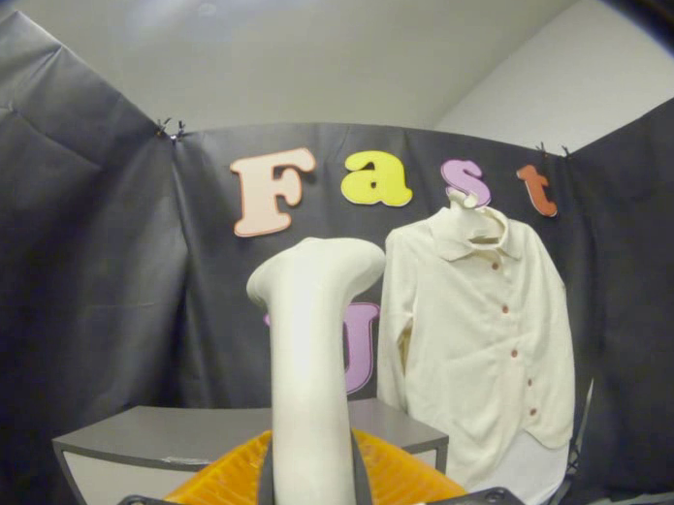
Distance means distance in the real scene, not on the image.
> Kindly provide the distance between the spot at x=88, y=183 and the spot at x=65, y=159. Tell me briefly.
Looks like 10.1 cm.
> Does the spot at x=209, y=348 lie beyond 100 cm of the camera?
No
> Estimate depth: the spot at x=187, y=210. Tell me briefly.
88.4 cm, roughly.
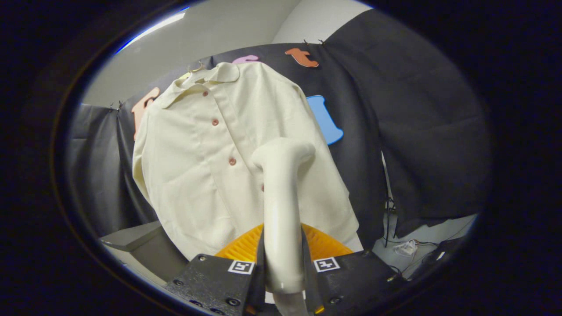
> Kindly provide the distance between the spot at x=302, y=120 and the cream button-up shirt at x=210, y=145. Tell me briefly.
Looks like 19.3 cm.
> Does the spot at x=302, y=120 lie beyond 20 cm of the camera?
Yes
> Estimate depth: the cream button-up shirt at x=210, y=145. Tell me briefly.
24.9 cm, roughly.
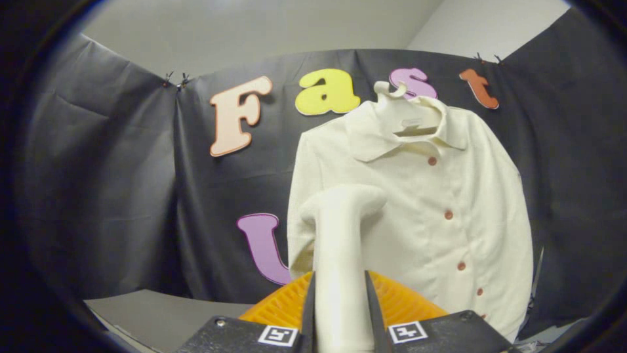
> Kindly provide the distance between the spot at x=390, y=299 and the garment steamer at x=340, y=264. Tell me briefly.
Looks like 4.0 cm.
> Does the spot at x=385, y=31 lie beyond 400 cm of the camera?
No
> Estimate depth: the spot at x=356, y=130. Tell me briefly.
32.7 cm, roughly.
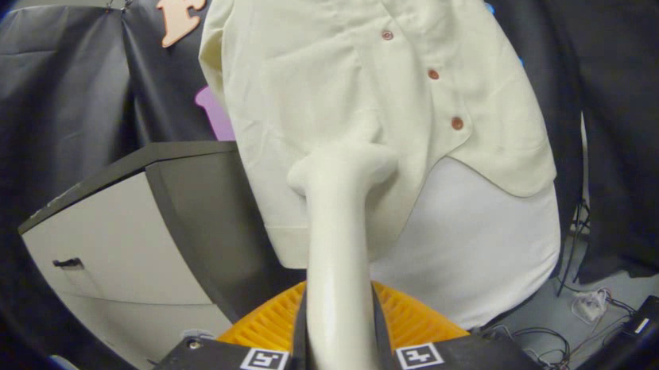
> Kindly provide the distance between the spot at x=486, y=171 and the spot at x=279, y=125. Tell me briefly.
Looks like 25.6 cm.
> Does the spot at x=378, y=48 lie beyond 36 cm of the camera?
No
> Estimate depth: the spot at x=486, y=171. Tell me briefly.
27.4 cm, roughly.
